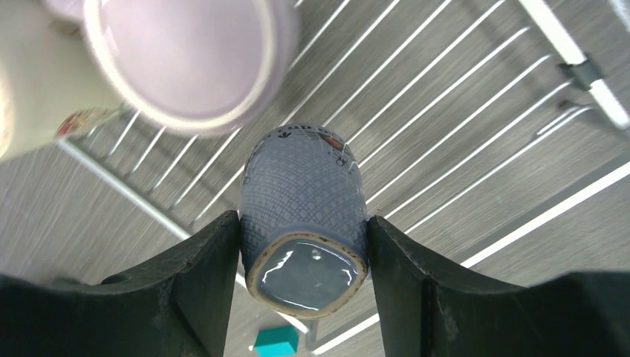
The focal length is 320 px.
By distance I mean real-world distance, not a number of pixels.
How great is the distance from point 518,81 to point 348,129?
0.142m

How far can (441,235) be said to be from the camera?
1.082 feet

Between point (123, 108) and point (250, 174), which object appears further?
point (123, 108)

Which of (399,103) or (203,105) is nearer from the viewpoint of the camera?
(203,105)

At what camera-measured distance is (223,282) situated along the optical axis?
116 millimetres

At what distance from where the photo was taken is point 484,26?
24.3 centimetres

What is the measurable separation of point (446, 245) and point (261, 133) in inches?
8.69

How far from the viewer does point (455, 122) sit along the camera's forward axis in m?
0.277

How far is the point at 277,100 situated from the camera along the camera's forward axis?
28.8 cm

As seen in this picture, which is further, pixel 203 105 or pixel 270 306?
pixel 203 105

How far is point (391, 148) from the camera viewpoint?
0.968 ft

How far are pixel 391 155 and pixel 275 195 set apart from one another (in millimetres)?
188

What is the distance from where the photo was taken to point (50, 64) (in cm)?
16.8

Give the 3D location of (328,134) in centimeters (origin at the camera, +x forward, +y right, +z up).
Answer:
(16.6, 0.9, 2.5)

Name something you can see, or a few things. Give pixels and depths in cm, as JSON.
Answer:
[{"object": "mauve mug", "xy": [178, 52], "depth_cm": 15.5}, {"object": "blue-grey mug", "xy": [301, 186], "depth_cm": 13.6}]

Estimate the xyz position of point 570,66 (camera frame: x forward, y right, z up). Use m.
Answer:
(0.187, 0.152, 0.068)

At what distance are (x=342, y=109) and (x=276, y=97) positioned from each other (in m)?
0.059

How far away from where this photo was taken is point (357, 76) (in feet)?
0.889
